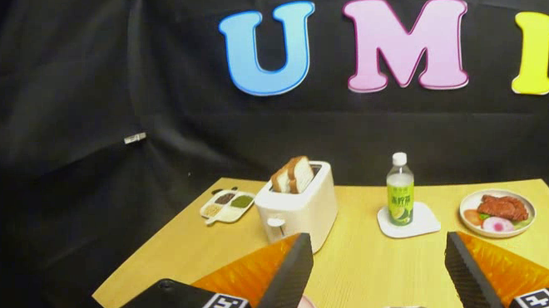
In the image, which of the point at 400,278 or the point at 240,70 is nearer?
the point at 400,278

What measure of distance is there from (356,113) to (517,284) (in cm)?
78.9

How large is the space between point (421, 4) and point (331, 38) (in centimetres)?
29.4

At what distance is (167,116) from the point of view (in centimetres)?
115.5

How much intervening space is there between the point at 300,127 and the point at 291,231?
0.456m

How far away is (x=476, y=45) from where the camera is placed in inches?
21.79

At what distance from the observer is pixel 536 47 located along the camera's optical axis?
1.498 feet

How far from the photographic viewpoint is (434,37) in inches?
23.62

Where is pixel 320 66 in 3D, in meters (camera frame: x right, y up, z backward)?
(0.128, 0.306, -0.785)

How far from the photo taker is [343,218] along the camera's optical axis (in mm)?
711

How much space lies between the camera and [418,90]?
2.261 feet

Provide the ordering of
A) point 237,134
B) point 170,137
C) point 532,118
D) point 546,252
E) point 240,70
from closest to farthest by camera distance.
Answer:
point 546,252 → point 532,118 → point 240,70 → point 237,134 → point 170,137

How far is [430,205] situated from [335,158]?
0.365 meters

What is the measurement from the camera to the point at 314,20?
733mm

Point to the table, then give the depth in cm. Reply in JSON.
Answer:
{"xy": [357, 263], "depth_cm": 52.2}

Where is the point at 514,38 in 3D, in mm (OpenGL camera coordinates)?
(652, 390, -484)

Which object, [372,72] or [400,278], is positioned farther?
[372,72]

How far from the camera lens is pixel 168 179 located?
1218mm
